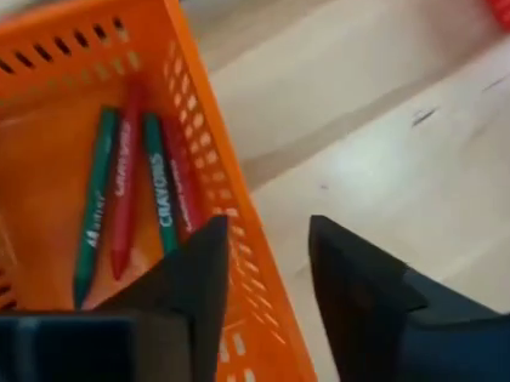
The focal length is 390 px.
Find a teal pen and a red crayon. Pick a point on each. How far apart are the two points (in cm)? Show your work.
Teal pen: at (108, 119), depth ≈ 17.2 cm
Red crayon: at (122, 240), depth ≈ 16.7 cm
Gap in the image plane ≈ 5.3 cm
Depth gap = 17.2 − 16.7 = 0.5 cm
Total distance = √(gap in the image plane² + depth gap²) = √(5.3² + 0.5²) = 5.3 cm
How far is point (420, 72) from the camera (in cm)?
20.0
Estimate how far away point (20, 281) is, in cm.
17.2
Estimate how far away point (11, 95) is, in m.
0.155
